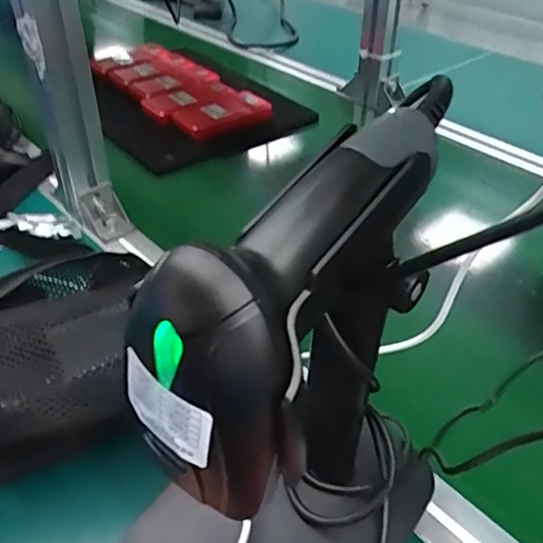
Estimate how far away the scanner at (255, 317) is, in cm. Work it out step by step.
Edges: (444, 77), (204, 504)
True size: about 17.1 cm
Size in pixels = sqrt((444 - 204)^2 + (504 - 77)^2) = 490 px
Focal length: about 580 px
Distance from the camera = focal length * true size / size in pixels = 580 * 17.1 / 490 = 20.2 cm
